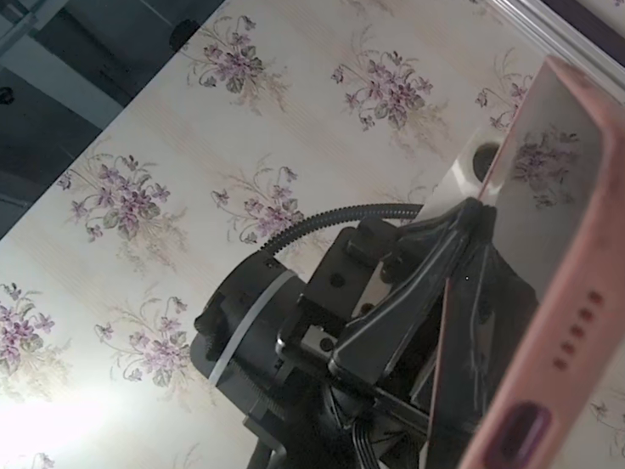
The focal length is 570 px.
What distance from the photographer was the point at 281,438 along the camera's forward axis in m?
0.329

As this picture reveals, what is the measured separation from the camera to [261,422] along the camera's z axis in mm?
333

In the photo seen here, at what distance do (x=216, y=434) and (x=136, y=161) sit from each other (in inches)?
14.10

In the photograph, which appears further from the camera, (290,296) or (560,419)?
(290,296)

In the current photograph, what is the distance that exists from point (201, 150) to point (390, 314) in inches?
26.39

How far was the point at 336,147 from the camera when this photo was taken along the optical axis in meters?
0.818

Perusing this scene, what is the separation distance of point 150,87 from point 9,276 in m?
0.293

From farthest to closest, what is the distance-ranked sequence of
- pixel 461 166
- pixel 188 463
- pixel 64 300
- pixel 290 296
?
pixel 64 300, pixel 188 463, pixel 290 296, pixel 461 166

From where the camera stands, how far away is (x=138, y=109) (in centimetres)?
86.4

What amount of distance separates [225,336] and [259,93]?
22.35 inches

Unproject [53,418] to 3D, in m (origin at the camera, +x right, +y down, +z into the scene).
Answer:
(-0.310, 0.216, 0.820)

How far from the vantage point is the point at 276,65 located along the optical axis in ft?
2.773

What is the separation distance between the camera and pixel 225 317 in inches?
12.90

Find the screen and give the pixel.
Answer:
[545, 177]

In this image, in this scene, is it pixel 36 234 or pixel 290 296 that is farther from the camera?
pixel 36 234

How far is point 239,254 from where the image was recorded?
0.817 metres

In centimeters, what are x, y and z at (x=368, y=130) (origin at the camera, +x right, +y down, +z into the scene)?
(8.7, -13.8, 81.3)

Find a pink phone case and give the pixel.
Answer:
(577,303)

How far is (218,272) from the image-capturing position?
32.15 inches
